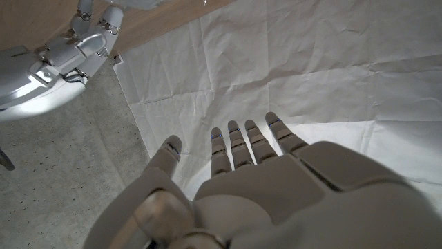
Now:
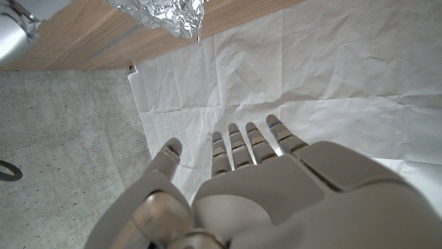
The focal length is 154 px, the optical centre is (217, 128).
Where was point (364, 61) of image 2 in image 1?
[341, 34]
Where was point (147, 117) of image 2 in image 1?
[138, 108]
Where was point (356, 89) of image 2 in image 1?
[334, 61]
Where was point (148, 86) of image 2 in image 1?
[135, 76]
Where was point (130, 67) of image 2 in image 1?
[115, 57]
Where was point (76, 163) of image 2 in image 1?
[70, 159]
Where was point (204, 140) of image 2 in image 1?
[197, 124]
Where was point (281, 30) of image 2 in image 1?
[265, 8]
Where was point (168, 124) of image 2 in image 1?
[160, 112]
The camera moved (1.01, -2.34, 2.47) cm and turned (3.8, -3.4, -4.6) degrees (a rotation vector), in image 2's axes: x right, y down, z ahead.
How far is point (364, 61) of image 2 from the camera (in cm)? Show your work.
Match in image 1: (341, 34)
Lens distortion: small, but non-square pixels can throw off triangulation
Depth: about 34.7 cm
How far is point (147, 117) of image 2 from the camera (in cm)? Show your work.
Match in image 1: (138, 108)
Lens distortion: small
Without the rotation = (138, 108) rotated by (-3.8, 3.4, 4.6) degrees = (151, 113)
Shift in x = 151 - 147 = 4 px, too small to triangulate
Depth: about 95.2 cm
